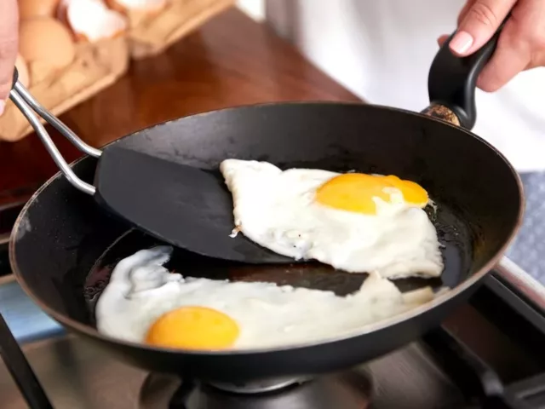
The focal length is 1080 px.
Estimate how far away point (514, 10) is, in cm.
56.5
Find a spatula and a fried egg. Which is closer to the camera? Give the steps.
Spatula: pixel (152, 192), depth: about 54.5 cm
Fried egg: pixel (236, 308), depth: about 48.6 cm
Comparison: 48.6 < 54.5
Closer to the camera: fried egg
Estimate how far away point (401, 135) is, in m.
0.577
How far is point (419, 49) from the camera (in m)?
0.717
